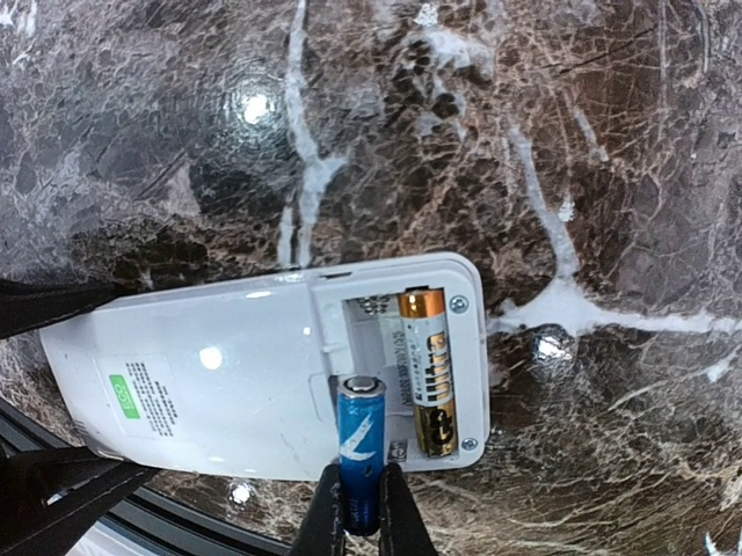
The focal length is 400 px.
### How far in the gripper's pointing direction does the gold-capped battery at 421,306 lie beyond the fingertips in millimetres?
8 millimetres

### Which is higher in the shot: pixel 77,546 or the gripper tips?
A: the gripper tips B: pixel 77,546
A

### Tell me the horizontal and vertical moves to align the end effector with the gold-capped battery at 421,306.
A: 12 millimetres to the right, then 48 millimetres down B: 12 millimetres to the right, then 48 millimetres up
B

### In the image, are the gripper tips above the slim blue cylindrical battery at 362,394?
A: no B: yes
A

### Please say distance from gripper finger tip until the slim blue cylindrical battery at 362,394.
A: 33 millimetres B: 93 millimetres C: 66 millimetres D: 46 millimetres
A

